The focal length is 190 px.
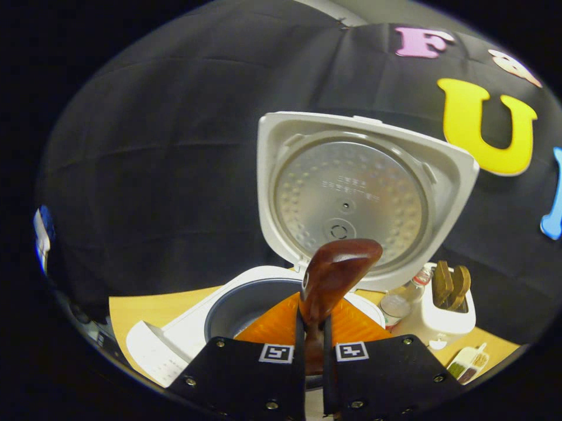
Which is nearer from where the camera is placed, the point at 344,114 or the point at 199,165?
the point at 344,114

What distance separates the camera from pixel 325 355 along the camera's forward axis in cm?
5.9

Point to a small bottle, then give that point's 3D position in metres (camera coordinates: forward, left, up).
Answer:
[398,303], at (0.211, -0.171, -0.162)

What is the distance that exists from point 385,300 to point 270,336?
10.14 inches

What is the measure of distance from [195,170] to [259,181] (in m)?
0.778

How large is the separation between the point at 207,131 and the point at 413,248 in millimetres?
924

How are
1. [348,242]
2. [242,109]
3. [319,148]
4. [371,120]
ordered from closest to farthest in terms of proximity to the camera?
[348,242] < [371,120] < [319,148] < [242,109]

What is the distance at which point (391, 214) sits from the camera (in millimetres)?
164

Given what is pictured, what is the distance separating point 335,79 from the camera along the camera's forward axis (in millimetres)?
573

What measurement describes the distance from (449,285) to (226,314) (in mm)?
335

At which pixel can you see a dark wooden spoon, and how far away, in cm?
(336, 272), 7.0 cm

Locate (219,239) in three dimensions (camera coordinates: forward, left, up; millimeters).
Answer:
(989, 341, -177)

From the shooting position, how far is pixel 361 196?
17.2cm

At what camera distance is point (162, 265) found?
0.860m

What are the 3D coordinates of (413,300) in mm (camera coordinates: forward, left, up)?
(191, -184, -149)

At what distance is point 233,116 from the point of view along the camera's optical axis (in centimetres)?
75.2

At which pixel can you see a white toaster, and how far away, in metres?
(451, 301), 0.165 metres

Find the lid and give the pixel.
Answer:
(357,193)

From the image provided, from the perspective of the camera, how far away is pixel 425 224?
0.145 m

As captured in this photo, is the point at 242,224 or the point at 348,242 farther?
the point at 242,224

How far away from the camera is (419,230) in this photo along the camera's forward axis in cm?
15.1
